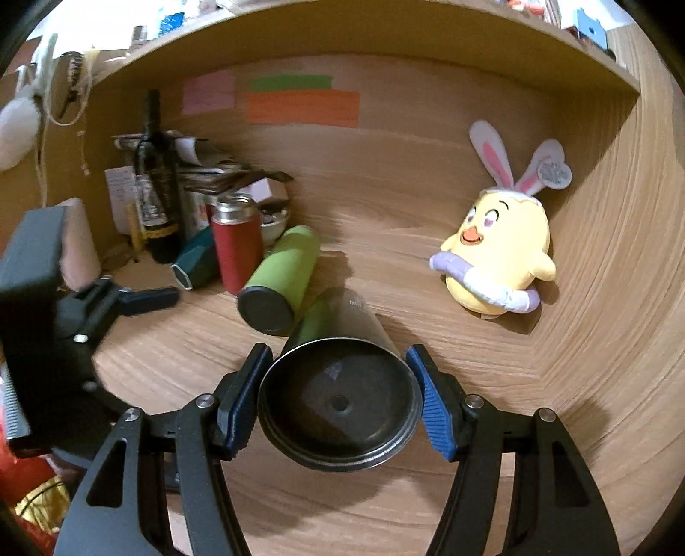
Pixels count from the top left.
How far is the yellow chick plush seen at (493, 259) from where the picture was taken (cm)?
~27.3 cm
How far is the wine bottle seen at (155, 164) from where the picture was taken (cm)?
~30.3 cm
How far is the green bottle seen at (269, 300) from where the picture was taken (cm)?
~26.3 cm
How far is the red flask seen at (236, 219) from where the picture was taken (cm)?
~28.4 cm
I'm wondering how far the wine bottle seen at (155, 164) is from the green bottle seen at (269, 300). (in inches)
~11.5 in
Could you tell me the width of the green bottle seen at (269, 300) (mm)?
~63 mm
